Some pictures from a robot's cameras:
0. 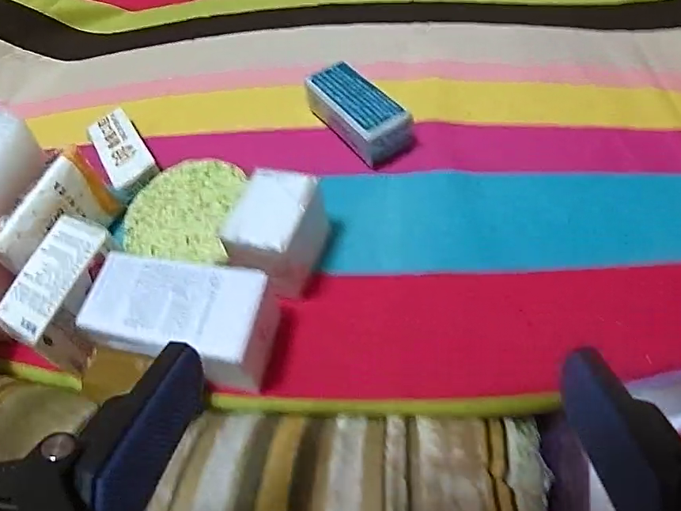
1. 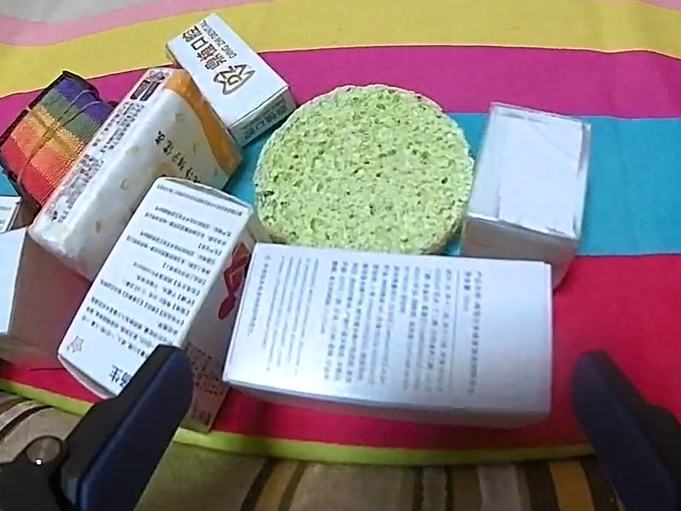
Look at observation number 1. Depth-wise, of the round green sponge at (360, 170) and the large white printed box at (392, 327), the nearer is the large white printed box.
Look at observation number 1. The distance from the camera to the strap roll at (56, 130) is 17 cm.
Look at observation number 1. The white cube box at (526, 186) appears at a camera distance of 13 cm.
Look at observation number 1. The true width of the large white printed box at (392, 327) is 4 cm.
